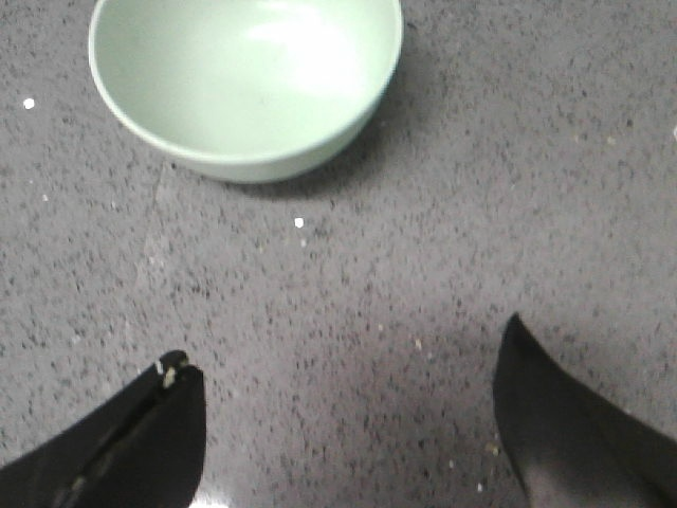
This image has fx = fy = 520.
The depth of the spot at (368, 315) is 23.6 cm.
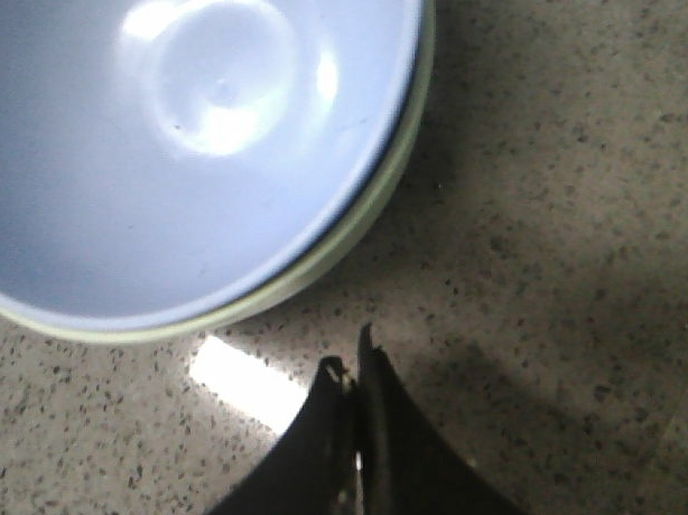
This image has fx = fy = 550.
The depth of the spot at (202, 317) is 11.0 cm.
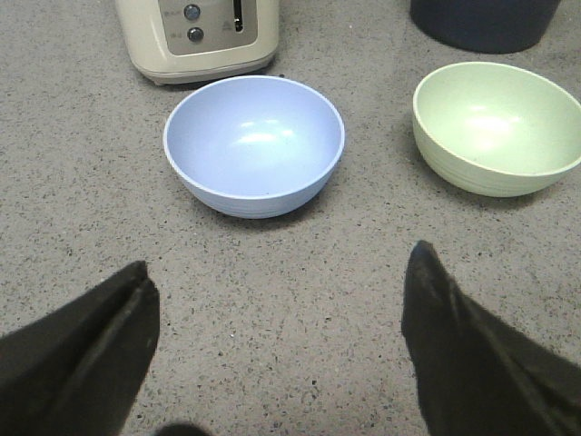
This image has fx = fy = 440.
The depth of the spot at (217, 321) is 29.0 cm.
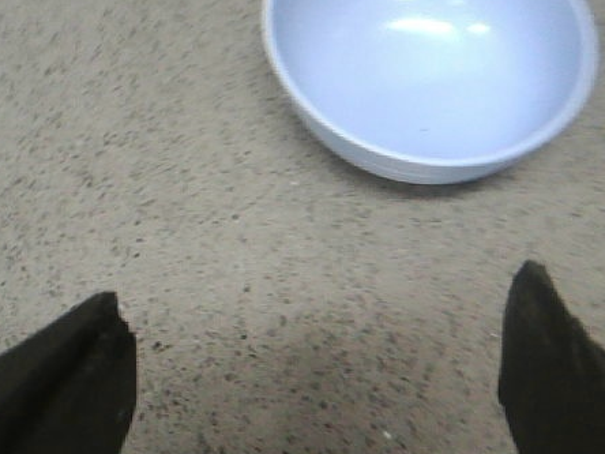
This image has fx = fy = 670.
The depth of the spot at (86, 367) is 9.5 cm.
